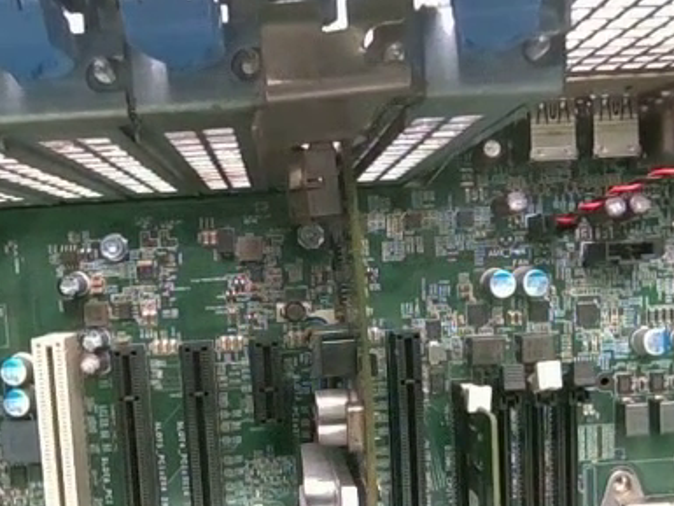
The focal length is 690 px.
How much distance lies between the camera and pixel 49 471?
0.620 feet

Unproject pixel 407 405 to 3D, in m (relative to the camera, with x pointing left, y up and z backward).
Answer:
(-0.021, -0.046, -0.206)

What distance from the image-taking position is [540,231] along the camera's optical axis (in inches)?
8.43

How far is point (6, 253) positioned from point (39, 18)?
5.30 inches

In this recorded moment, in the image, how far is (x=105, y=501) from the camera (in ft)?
0.658

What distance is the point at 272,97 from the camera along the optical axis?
0.101m

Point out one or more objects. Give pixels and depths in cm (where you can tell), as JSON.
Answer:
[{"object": "motherboard", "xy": [195, 281], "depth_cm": 20.5}, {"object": "gpu", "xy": [351, 414]}]

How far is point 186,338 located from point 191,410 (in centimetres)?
2.2

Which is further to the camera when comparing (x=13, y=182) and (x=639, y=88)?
(x=639, y=88)

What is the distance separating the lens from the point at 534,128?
19.9 centimetres

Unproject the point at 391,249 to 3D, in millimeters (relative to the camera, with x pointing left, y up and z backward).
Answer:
(-16, 1, -210)

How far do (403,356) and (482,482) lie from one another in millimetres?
44

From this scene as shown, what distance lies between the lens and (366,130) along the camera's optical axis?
0.396 feet

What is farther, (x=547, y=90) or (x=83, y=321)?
(x=83, y=321)

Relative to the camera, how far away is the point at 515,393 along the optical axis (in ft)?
0.672

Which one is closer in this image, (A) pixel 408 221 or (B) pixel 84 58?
(B) pixel 84 58

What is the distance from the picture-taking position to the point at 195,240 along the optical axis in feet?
0.674

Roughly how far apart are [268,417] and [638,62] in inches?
5.30
